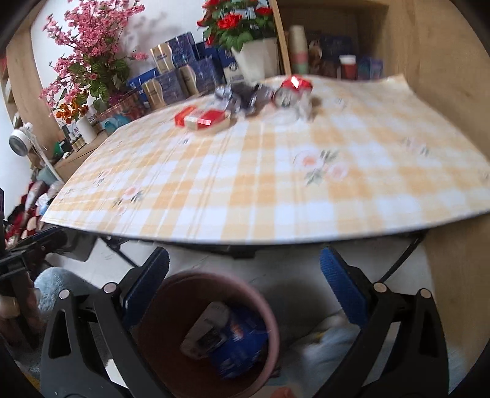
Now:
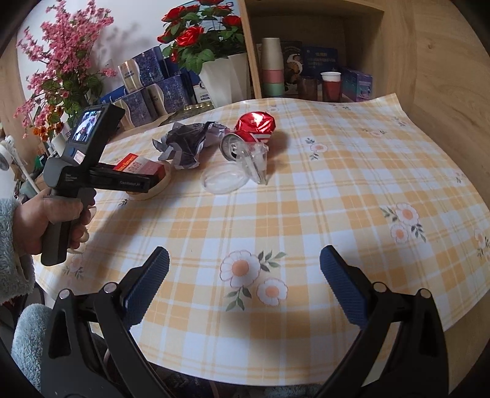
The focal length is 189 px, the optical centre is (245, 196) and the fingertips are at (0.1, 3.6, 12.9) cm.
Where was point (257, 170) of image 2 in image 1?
[305, 111]
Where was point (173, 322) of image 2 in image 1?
[261, 199]
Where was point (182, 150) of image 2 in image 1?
[240, 100]
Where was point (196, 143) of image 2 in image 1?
[248, 98]
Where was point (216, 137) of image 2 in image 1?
[264, 95]
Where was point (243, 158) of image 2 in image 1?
[293, 104]
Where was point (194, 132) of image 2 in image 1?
[248, 88]
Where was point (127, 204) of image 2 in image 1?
[189, 141]
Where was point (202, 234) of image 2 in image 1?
[272, 146]
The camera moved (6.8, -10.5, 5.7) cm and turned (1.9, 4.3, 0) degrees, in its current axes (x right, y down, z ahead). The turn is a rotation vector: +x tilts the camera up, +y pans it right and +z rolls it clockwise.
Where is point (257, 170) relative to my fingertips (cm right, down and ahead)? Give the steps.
Same point in image 1: (305, 111)
Lens distortion: too large to triangulate
Depth by eye ≈ 25.1 cm
Right of the camera = (x - centre x) * depth / focal length = (257 - 245) * 25.1 / 189 = 1.6 cm
Down from the camera = (y - centre y) * depth / focal length = (170 - 196) * 25.1 / 189 = -3.5 cm
Offset = (right, down, depth) - fingertips = (1.6, -3.5, 25.1) - (0.1, 3.6, 12.9) = (1.5, -7.1, 12.2) cm
Between the fingers? no
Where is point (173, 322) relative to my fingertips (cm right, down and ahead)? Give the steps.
Same point in image 1: (261, 199)
Lens distortion: too large to triangulate
Depth by eye ≈ 13.6 cm
Right of the camera ≈ -6.6 cm
Down from the camera ≈ 11.6 cm
Offset = (right, down, depth) - fingertips = (-6.6, 11.6, 13.6) - (0.1, 3.6, 12.9) = (-6.7, 8.0, 0.7) cm
Between the fingers? no
